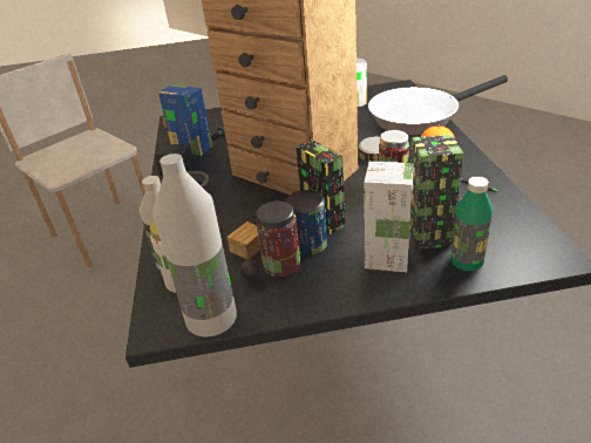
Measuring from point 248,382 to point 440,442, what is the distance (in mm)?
668

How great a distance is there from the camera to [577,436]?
1.576 metres

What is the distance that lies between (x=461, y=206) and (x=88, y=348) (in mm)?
1679

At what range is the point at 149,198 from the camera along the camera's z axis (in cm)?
90.0

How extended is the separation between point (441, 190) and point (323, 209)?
8.37 inches

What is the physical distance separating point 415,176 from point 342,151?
269 millimetres

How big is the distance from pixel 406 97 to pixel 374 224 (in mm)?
741

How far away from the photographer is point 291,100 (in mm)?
995

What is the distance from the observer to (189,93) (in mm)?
1269

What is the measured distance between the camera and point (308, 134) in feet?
3.380

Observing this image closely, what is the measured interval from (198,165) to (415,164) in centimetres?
61.9

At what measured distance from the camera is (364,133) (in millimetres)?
1380

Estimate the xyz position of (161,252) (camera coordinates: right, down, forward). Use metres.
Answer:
(-0.231, 0.052, 0.871)

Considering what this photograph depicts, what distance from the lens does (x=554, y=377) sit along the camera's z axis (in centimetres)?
174.4

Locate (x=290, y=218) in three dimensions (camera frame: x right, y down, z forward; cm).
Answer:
(-0.9, -0.6, 87.8)

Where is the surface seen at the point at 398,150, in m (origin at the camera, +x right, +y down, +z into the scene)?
(0.213, -0.148, 1.056)

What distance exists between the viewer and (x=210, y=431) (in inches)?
66.35

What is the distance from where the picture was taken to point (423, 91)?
1.477 metres
